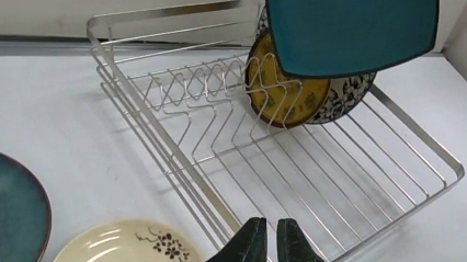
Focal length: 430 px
the teal square plate near column 353, row 10 horizontal offset from tool tip - 78 mm to the right.
